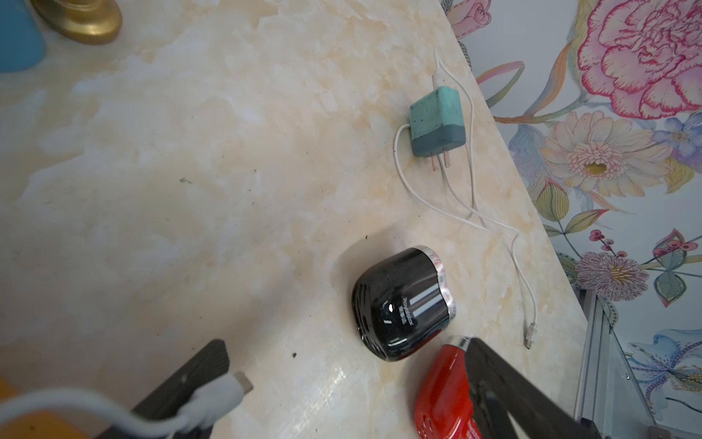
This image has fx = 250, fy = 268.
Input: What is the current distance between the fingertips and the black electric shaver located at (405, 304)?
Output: about 6.2 cm
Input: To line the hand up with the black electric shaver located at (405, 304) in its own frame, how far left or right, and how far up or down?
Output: 3.4 cm to the right / 2.3 cm down
